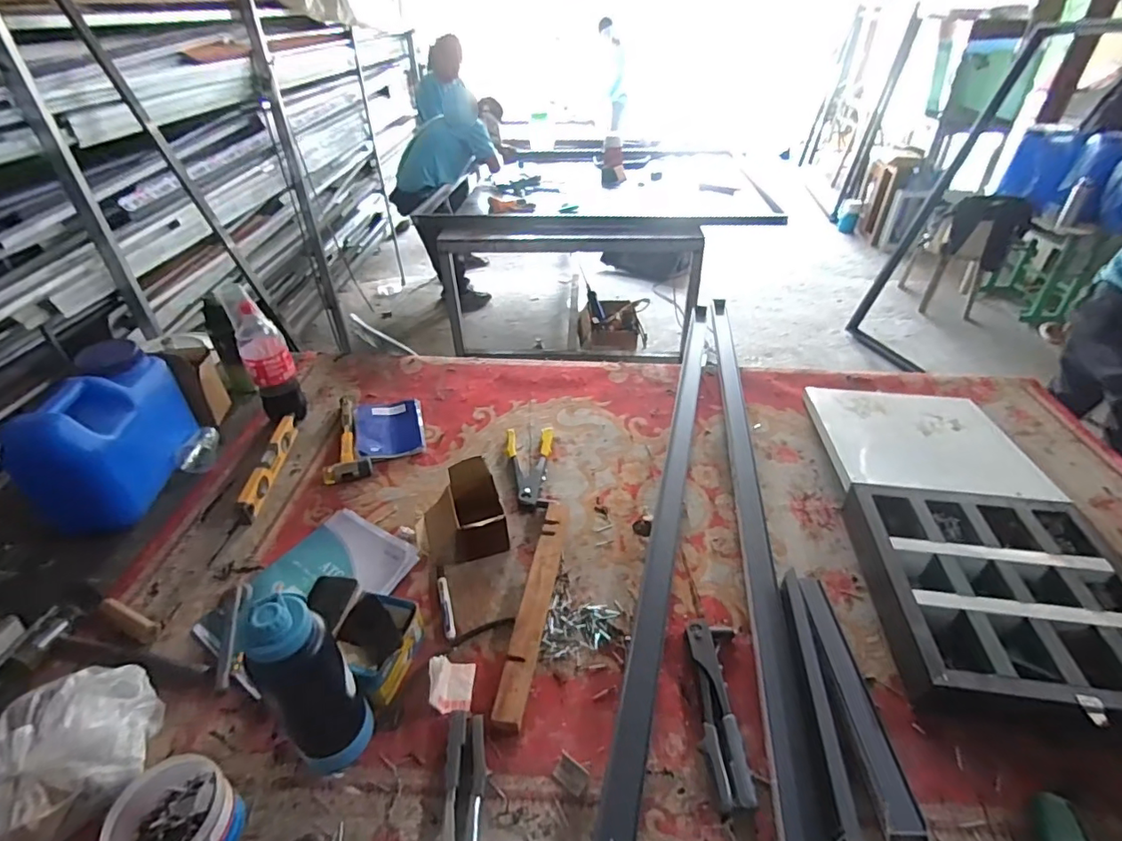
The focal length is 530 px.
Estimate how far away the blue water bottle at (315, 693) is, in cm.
64.2
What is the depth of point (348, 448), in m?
1.221
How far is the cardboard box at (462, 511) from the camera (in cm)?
96.9
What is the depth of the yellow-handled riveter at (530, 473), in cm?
114.9
